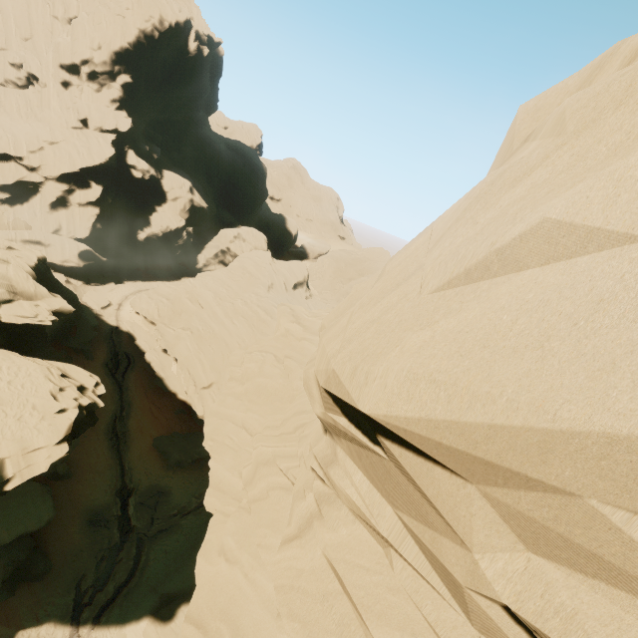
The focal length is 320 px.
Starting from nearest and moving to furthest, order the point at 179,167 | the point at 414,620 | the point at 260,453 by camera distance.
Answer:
the point at 414,620 → the point at 260,453 → the point at 179,167

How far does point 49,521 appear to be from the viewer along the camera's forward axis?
21.7 metres

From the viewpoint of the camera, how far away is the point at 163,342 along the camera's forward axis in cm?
3972

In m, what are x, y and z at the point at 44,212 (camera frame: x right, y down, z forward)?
(-40.03, -15.48, 46.50)

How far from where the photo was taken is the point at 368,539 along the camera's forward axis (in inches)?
198

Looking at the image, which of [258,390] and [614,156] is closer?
[614,156]

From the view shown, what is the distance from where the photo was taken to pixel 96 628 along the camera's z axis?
2173cm

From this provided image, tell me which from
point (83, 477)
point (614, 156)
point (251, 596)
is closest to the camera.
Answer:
point (614, 156)

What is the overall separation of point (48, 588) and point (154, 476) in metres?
10.7

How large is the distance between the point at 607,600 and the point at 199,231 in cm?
7398

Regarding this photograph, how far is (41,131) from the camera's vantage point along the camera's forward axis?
46250mm

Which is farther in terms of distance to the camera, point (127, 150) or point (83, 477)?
point (127, 150)

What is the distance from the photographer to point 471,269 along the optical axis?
283 cm

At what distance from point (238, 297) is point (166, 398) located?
16062 mm

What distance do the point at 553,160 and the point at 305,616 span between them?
7059 millimetres

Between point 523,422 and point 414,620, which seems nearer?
point 523,422

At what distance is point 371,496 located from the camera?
4.73 meters

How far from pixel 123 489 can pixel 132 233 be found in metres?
41.3

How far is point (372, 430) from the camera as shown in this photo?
12.7 feet

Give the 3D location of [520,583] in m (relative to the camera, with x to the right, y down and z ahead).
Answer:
(1.65, 2.16, 2.60)

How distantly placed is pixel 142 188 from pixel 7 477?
185 ft

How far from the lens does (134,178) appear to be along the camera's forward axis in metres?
54.3

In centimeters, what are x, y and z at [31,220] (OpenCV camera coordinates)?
(-4136, -1412, 4588)
